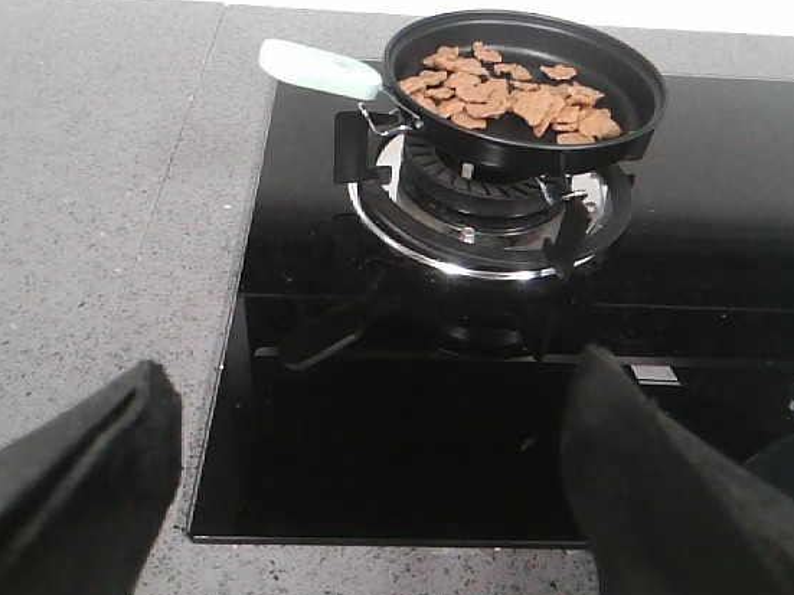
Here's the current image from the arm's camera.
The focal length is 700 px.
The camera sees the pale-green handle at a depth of 336 mm.
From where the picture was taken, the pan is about 477 mm away.
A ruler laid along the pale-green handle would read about 63 mm.
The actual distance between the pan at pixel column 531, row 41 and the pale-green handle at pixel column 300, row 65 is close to 204 mm.
